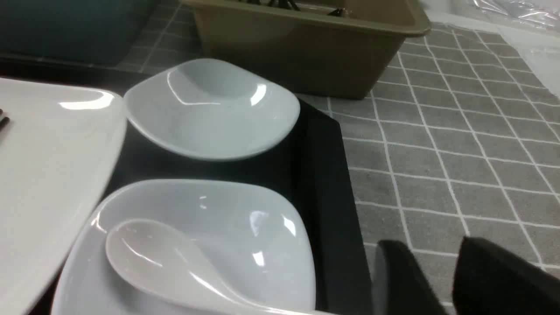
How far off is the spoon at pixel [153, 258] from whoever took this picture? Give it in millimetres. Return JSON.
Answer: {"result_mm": 240}
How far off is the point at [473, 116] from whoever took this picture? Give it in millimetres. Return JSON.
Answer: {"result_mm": 413}
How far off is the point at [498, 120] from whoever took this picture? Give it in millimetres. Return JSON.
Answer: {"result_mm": 415}
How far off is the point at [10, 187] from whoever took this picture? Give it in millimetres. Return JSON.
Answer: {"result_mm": 264}
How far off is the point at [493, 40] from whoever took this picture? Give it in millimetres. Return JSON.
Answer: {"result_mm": 570}
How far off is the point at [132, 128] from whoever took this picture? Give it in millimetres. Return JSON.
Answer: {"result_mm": 315}
